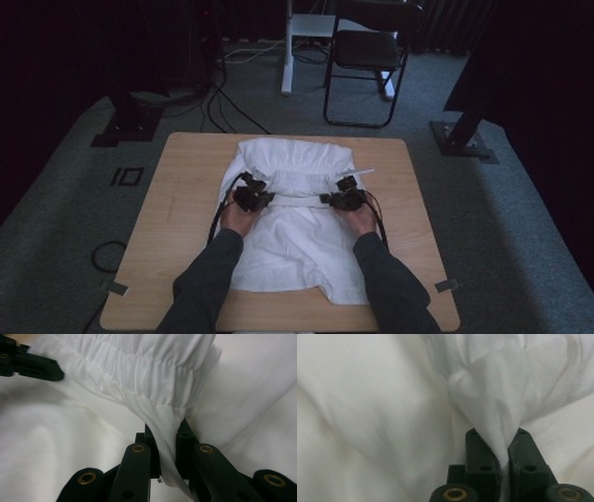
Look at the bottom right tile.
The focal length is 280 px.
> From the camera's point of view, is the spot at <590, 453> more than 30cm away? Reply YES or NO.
NO
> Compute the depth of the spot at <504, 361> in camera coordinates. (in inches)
4.1in
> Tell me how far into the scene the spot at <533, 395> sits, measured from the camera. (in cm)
11.2cm
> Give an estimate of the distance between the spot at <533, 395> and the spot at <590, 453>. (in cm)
5.1cm
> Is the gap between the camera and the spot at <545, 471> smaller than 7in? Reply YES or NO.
YES
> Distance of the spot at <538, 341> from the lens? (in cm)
11.6cm
